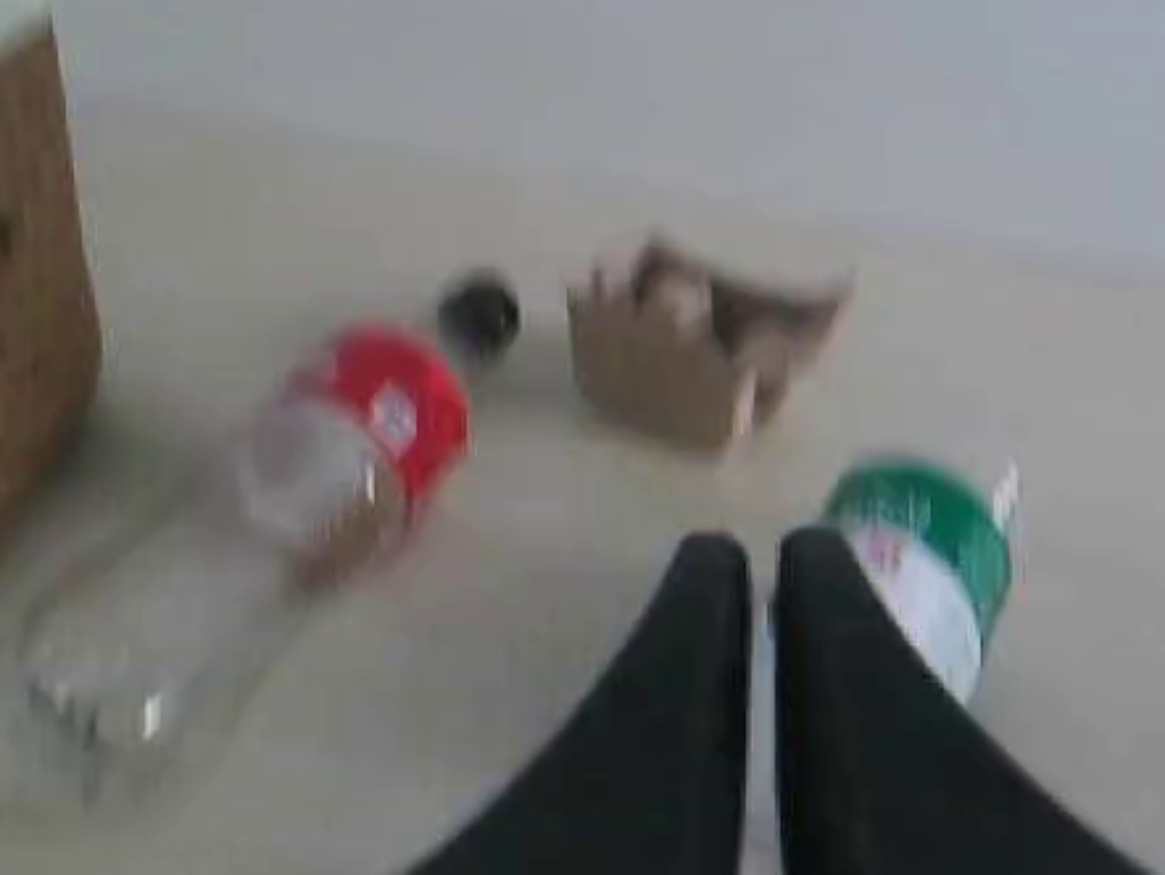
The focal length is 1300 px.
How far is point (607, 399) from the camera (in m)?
0.532
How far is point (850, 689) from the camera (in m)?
0.087
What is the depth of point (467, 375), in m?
0.551
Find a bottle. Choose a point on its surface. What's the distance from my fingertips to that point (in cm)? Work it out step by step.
Where the fingertips would meet: at (765, 622), depth ≈ 12.0 cm
Bottle: at (151, 644), depth ≈ 39.2 cm
Forward = object depth - fingertip depth = 39.2 - 12.0 = 27.2 cm
Right of the fingertips ≈ -18.5 cm
Down from the fingertips ≈ 7.8 cm
Straight-line distance = sqrt(forward^2 + right^2 + down^2) = sqrt(27.2^2 + (-18.5)^2 + 7.8^2) = 33.8 cm
